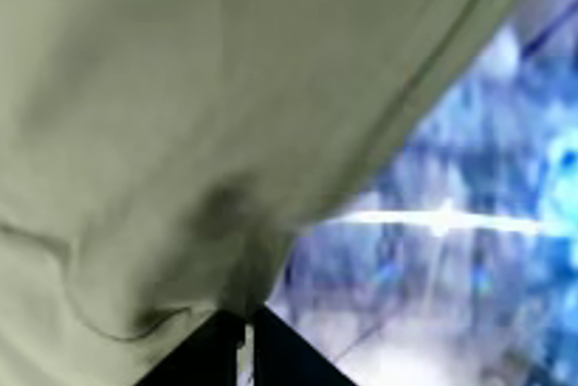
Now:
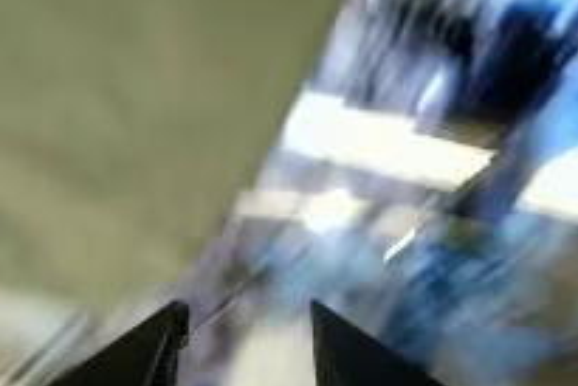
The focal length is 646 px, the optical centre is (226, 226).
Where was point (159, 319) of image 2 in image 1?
on the gripper
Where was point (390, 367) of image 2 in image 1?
on the gripper
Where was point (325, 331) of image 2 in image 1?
on the gripper
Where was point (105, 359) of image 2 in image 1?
on the gripper
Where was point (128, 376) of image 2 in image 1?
on the gripper
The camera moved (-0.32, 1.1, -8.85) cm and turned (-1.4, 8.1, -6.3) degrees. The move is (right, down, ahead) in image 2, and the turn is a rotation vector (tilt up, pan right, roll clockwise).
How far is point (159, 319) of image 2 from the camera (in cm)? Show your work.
In image 1: it moves with the camera, so can't triangulate
Estimated depth ≈ 15.0 cm
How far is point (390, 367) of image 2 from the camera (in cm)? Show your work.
In image 1: it moves with the camera, so can't triangulate
Estimated depth ≈ 12.5 cm
